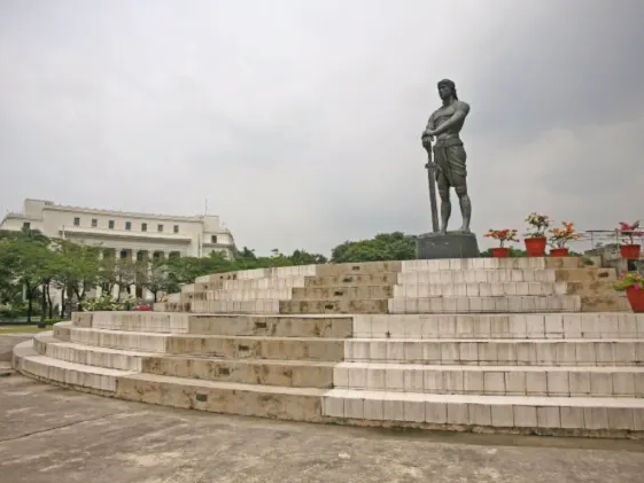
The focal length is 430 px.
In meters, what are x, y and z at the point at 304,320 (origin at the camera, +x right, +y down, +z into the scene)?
(-0.28, 1.26, 6.84)

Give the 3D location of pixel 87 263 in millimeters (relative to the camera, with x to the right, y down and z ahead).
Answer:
(-22801, 2135, 41555)

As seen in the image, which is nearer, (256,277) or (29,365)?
(29,365)

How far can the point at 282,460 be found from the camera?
12.9ft

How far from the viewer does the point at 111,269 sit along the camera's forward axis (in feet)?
150

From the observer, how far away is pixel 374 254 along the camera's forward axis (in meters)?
50.0

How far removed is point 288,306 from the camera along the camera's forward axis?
8.62 meters

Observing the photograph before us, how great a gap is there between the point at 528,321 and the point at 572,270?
3.43m

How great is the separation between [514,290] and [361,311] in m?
2.95

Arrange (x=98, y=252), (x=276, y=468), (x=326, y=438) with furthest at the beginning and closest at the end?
(x=98, y=252), (x=326, y=438), (x=276, y=468)

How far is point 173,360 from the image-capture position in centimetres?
660

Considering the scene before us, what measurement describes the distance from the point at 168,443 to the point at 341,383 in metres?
2.24

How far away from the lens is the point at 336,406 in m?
5.16

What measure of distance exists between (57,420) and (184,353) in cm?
211

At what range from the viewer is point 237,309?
31.3ft

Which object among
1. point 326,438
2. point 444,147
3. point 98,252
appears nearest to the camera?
point 326,438

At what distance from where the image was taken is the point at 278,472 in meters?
3.66

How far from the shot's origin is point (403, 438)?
457 cm

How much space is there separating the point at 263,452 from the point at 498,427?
2545 millimetres

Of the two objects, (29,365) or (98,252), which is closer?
(29,365)

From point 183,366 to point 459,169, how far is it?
341 inches

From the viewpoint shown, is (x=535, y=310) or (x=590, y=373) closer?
(x=590, y=373)

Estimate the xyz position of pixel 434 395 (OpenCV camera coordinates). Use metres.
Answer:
(1.36, 1.87, 5.29)
